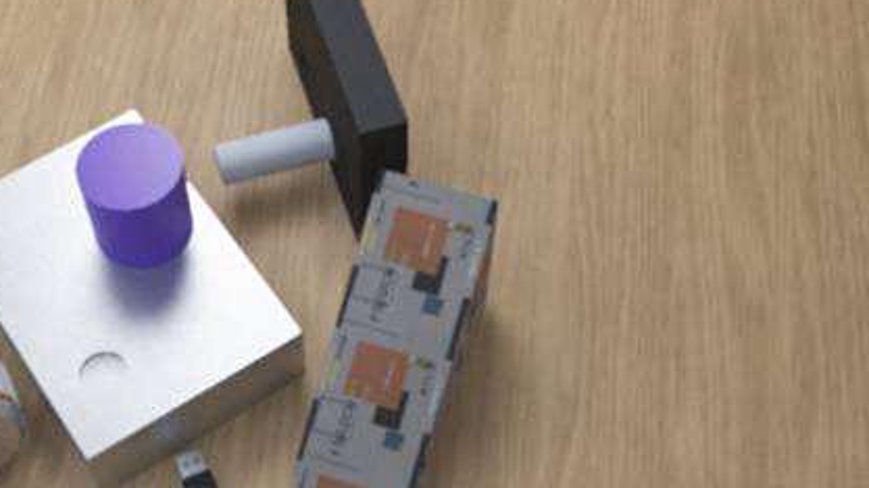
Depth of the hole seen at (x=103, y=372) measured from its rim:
0.4 centimeters
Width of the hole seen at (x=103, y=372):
2.2 centimeters
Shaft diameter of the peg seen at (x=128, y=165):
5.0 centimeters
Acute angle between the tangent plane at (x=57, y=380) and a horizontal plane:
0 deg
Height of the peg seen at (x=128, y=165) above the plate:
5.2 centimeters
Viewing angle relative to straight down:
32 deg
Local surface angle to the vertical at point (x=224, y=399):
0 deg
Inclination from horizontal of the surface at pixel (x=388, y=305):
30 deg
